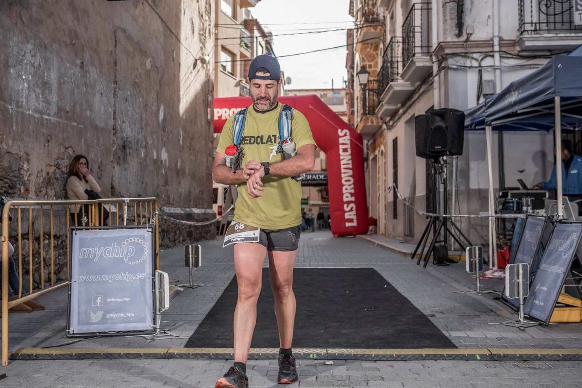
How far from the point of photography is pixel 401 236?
2000 cm

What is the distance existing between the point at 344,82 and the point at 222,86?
2176cm

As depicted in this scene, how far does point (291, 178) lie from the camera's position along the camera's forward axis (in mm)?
4117

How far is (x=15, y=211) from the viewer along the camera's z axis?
7.32 metres

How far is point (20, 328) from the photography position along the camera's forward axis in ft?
19.4

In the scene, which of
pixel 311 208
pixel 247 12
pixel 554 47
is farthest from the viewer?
pixel 311 208

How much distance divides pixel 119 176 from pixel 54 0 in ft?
12.7

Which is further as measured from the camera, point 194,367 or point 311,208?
point 311,208

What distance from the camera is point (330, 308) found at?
6997mm

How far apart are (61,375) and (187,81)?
15092 mm

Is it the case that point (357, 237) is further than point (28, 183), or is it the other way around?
point (357, 237)

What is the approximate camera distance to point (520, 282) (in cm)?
614

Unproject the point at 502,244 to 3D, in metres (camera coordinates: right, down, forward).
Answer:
(3.47, 0.82, 10.91)

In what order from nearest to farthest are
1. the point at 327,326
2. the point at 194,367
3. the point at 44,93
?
the point at 194,367 < the point at 327,326 < the point at 44,93

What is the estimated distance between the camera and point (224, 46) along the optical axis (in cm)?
3596

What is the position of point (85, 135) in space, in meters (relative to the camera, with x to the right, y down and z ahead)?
(-3.33, -0.95, 10.40)

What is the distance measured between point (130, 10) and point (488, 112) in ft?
24.2

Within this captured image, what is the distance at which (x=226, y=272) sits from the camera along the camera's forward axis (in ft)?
34.8

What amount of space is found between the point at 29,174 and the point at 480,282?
20.2 ft

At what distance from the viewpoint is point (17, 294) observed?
5847 mm

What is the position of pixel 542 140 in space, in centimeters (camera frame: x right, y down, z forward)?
(508, -110, 1346)

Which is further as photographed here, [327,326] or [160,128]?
[160,128]

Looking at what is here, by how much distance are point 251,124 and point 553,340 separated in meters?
3.19
